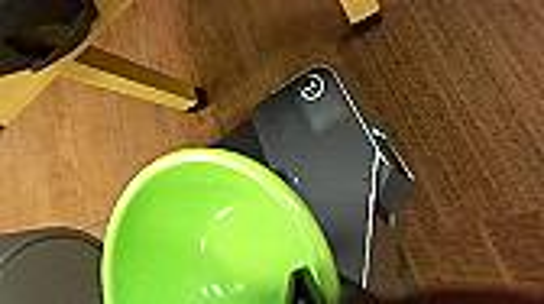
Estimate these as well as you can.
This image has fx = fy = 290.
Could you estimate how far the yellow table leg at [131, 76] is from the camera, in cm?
Estimated at 86.5 centimeters.
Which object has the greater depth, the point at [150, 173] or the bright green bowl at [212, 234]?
That's the bright green bowl at [212, 234].
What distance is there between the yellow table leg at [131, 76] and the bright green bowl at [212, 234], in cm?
Around 83.0 centimeters.
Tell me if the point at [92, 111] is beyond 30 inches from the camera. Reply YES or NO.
YES
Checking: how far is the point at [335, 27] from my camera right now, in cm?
It's 90.2 centimeters away.
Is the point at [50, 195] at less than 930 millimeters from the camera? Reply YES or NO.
NO
